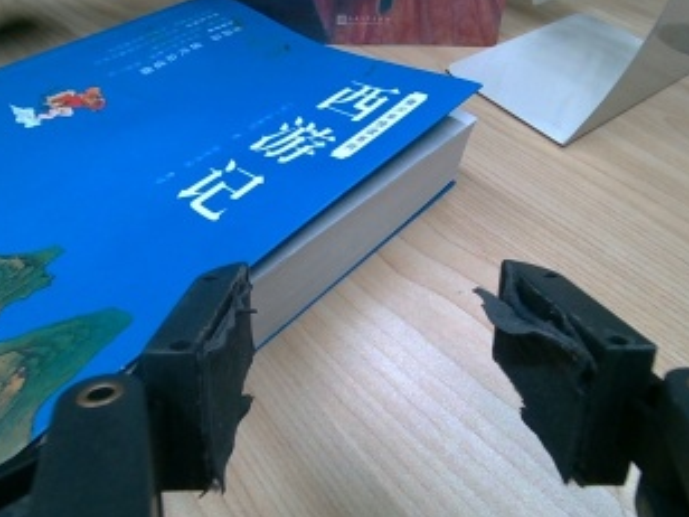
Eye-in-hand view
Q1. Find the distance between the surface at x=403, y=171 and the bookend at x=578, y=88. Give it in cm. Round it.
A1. 16 cm

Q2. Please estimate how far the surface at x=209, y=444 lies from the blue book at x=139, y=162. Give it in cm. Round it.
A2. 12 cm

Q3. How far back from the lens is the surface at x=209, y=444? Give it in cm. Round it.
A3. 7 cm

